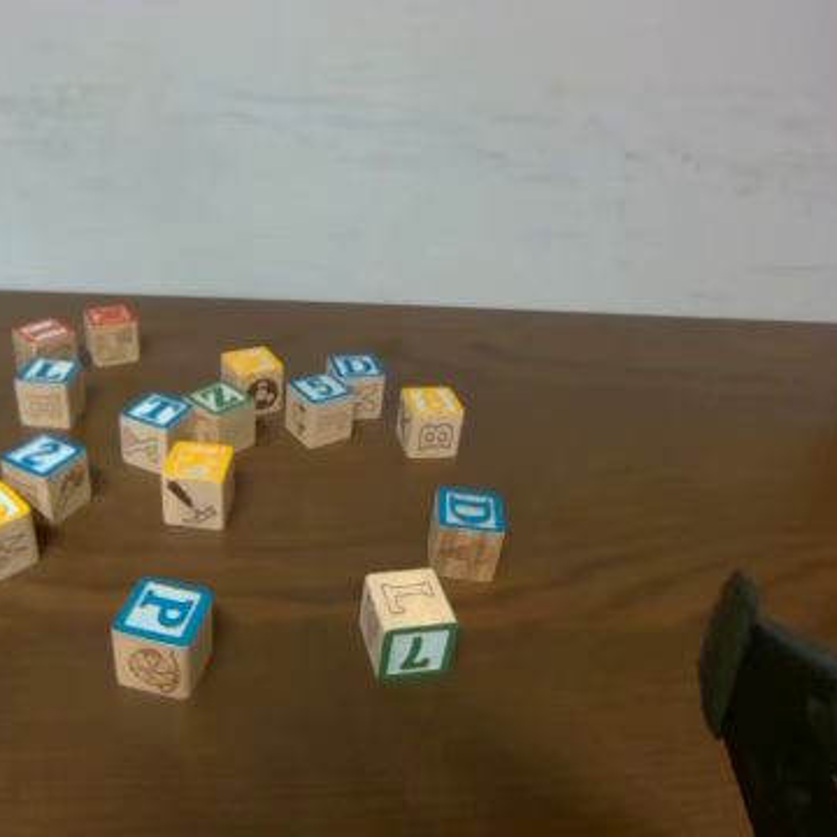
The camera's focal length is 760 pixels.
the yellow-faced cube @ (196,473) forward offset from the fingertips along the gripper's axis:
9.5 inches
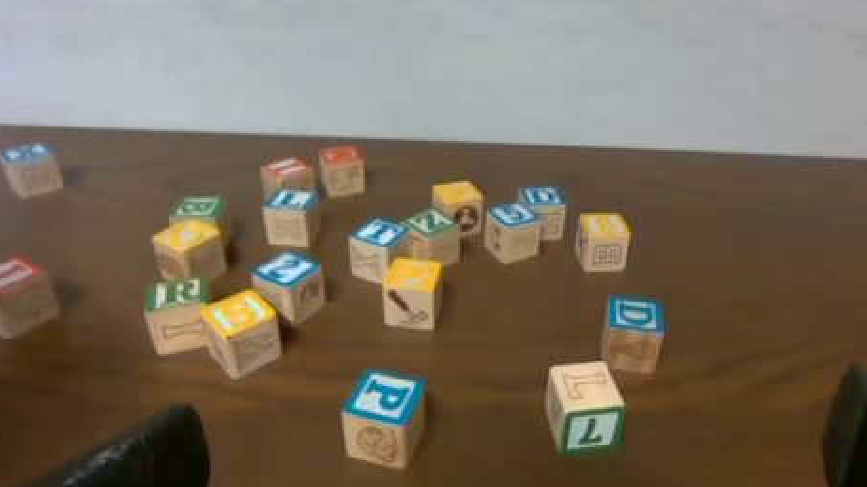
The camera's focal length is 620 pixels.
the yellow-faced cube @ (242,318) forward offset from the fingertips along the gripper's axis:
7.9 inches
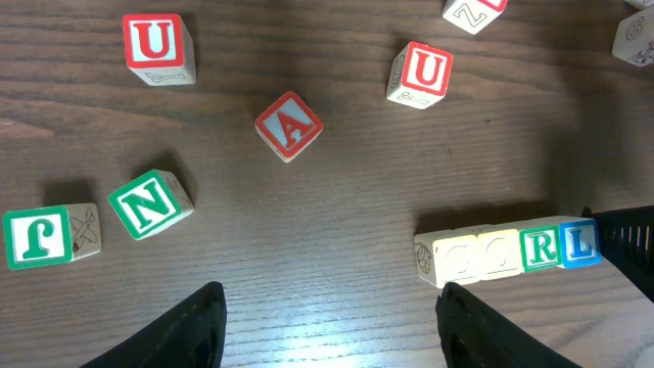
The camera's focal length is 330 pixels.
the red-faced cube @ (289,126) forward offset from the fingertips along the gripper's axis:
4.6 inches
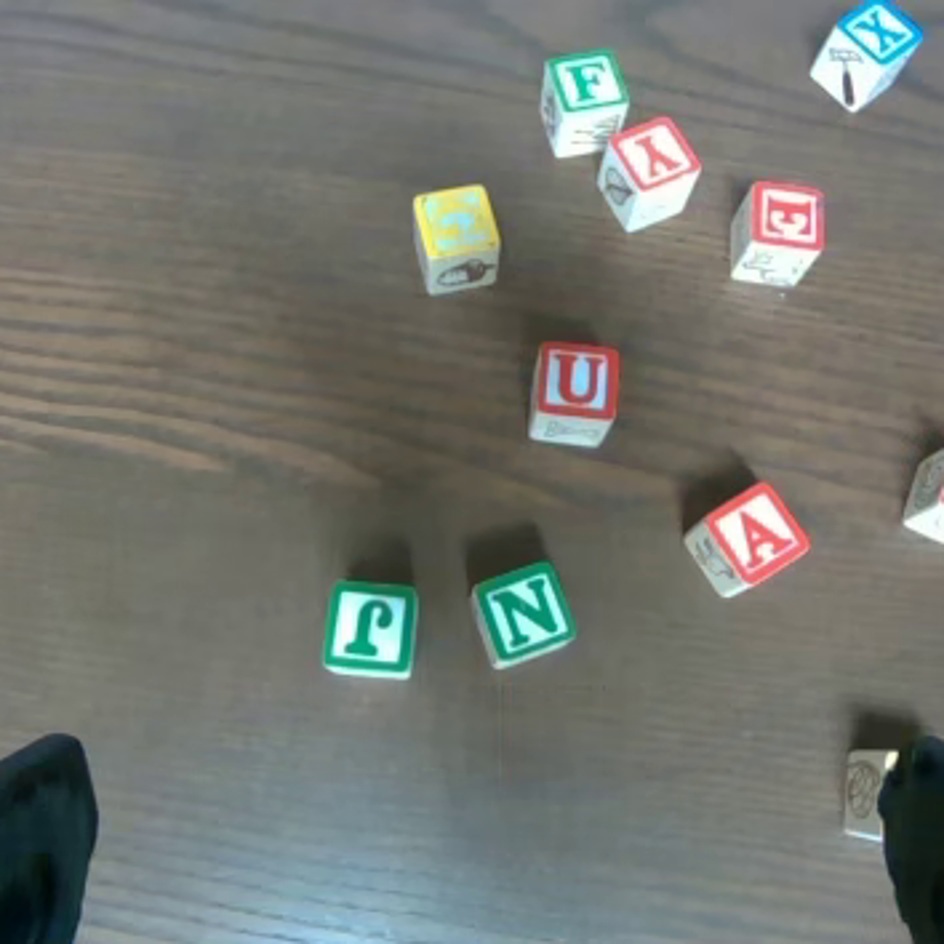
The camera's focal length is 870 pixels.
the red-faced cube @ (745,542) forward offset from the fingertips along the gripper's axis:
8.0 inches
